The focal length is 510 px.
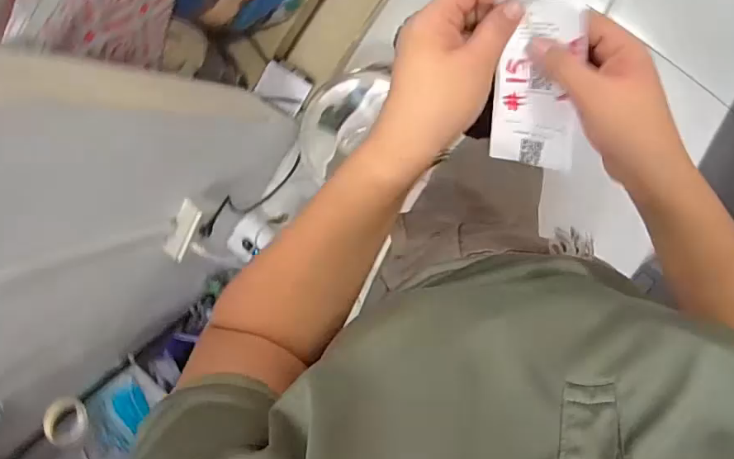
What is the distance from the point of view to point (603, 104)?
9.91 inches

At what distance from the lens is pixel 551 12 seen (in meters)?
0.265

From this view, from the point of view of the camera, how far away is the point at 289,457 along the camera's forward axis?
0.186 meters

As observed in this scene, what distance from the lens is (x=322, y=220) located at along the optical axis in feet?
0.991

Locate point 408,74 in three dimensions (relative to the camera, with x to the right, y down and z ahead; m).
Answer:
(0.022, -0.087, 0.276)

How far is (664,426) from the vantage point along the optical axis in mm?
188

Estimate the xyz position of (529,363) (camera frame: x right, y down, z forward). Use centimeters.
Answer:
(7.5, 6.3, 22.3)

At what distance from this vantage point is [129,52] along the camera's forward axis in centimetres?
84.5

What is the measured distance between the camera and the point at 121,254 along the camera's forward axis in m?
0.887

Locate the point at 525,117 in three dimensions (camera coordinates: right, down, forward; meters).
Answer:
(0.099, -0.071, 0.306)

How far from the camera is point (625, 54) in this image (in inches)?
9.73

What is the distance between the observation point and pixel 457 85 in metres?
0.274
